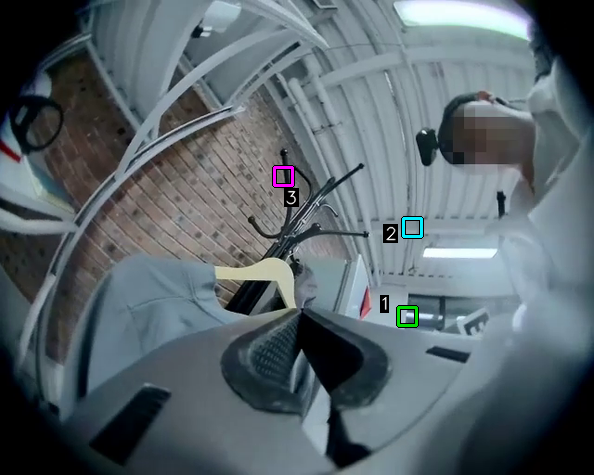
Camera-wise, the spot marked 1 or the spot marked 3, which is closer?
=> Pretty sure it's the spot marked 3.
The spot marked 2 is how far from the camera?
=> It's roughly 1593 millimetres from the lens.
